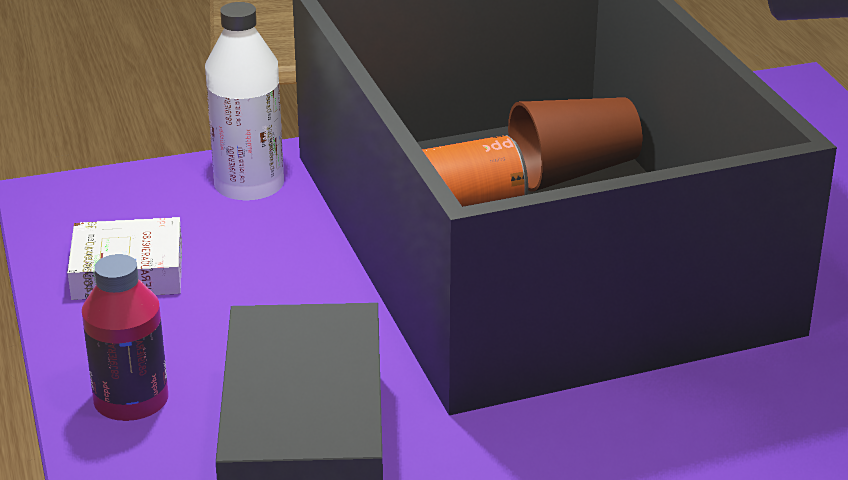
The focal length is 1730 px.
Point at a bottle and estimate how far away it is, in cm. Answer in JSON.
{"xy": [244, 109], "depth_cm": 147.4}
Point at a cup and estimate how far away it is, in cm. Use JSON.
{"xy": [574, 137], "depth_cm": 149.1}
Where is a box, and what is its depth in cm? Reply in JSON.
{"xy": [133, 240], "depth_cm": 141.7}
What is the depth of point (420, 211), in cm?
124.3
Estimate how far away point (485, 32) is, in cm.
156.7
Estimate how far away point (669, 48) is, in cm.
146.6
